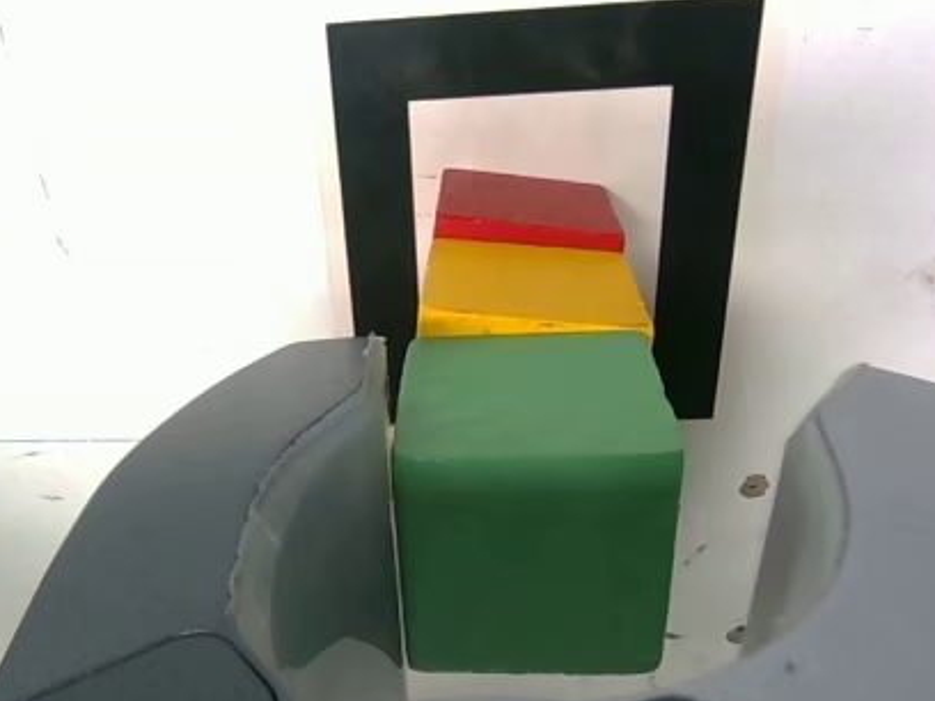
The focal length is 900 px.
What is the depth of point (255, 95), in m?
0.22
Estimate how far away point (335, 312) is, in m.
0.24
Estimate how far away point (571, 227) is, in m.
0.19
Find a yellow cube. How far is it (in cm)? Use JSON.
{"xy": [484, 287], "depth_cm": 16.8}
